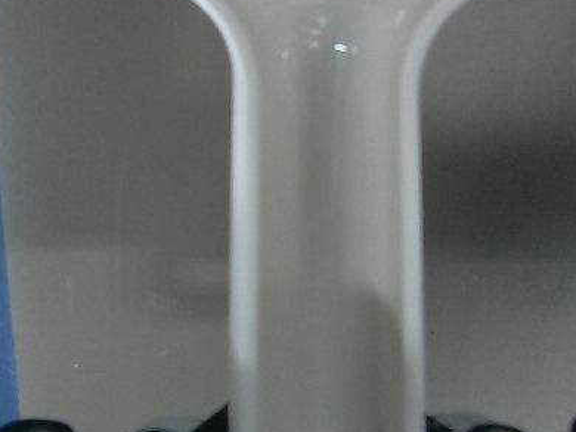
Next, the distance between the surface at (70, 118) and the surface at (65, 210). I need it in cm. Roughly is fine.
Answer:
3 cm
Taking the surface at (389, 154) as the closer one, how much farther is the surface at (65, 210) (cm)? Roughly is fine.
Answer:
6 cm
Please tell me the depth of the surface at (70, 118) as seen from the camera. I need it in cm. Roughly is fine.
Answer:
20 cm
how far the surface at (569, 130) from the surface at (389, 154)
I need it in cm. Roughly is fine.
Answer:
9 cm
